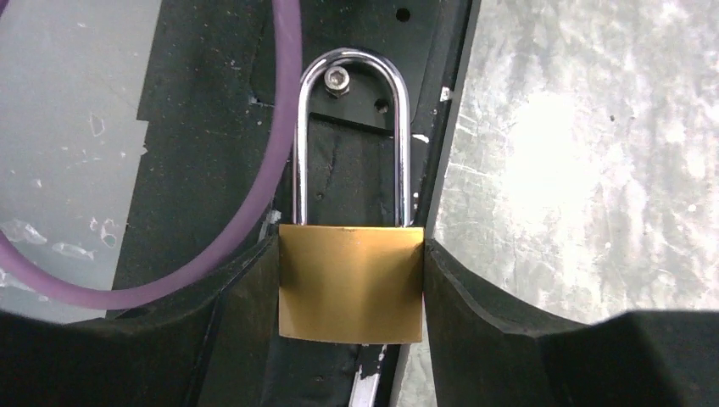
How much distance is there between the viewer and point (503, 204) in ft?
0.544

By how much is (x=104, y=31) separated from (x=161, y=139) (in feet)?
0.171

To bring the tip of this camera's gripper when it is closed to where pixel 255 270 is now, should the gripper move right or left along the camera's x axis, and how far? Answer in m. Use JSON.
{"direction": "left", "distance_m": 0.026}

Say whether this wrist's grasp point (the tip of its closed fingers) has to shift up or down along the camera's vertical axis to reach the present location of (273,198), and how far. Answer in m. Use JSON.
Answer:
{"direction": "up", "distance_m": 0.020}

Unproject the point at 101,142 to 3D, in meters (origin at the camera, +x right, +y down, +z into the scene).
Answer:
(-0.111, -0.025, 0.152)

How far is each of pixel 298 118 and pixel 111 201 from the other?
0.283ft

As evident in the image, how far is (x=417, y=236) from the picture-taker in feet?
0.428

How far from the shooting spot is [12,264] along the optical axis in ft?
0.490

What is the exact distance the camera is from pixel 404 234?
0.426 feet

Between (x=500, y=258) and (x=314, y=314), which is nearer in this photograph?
(x=314, y=314)

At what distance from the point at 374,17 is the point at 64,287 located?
172mm

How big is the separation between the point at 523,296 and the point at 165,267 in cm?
15.5

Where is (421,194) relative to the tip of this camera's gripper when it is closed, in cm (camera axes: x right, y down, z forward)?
(3.0, -2.2, 1.4)

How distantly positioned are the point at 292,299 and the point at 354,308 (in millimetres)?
23

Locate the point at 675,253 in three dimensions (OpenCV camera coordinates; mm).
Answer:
(144, 24, 169)

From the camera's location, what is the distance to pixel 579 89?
0.169 m

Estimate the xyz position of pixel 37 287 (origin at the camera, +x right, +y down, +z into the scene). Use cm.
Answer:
(-13.5, 3.5, 15.0)

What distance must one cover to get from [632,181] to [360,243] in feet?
0.440

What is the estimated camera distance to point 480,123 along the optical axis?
16.6 centimetres

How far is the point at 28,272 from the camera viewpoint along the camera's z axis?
149 millimetres

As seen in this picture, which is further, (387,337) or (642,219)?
(642,219)

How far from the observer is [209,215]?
15.3cm

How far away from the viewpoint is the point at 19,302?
0.490 feet

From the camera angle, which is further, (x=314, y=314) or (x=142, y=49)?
(x=142, y=49)

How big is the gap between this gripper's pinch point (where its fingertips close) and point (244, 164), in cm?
5.7
